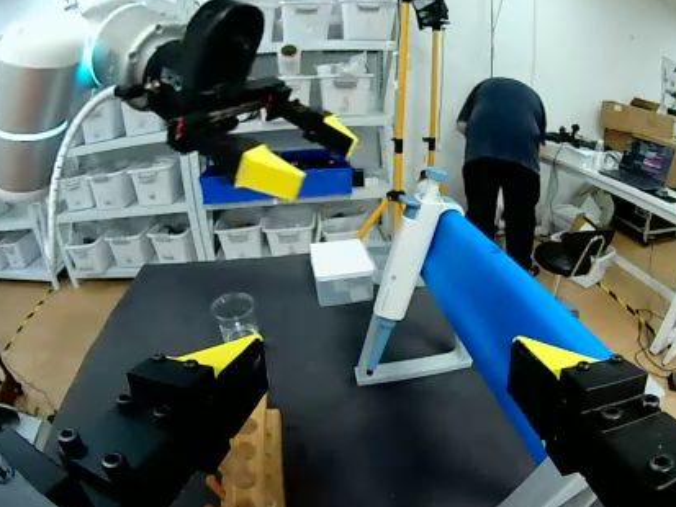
So how far away from us is the point at (x=313, y=280) in this picture in centimeters?
Approximately 70.2 cm
Depth of the pipette at pixel (x=398, y=278) from the viewer in centimeters?
Approximately 30.2 cm
Let me know the depth of the white tip box at pixel (x=341, y=272). In centimeters, please.
Approximately 59.9 cm
Please determine how far apart the pipette at pixel (x=398, y=278) and the point at (x=616, y=177) are. In centimeters, please.
Approximately 186.1 cm
Tell me the distance from the viewpoint to the point at (x=609, y=41). In centimeters, please.
Approximately 197.9 cm
For this image, determine the depth of the point at (x=655, y=166). In centimeters, please.
Approximately 124.9 cm
Give me the range from the camera to the point at (x=616, y=177). In centimeters, please.
Approximately 139.7 cm
From this vantage point, how far off is the point at (x=243, y=309) in centimeters?
Approximately 50.9 cm
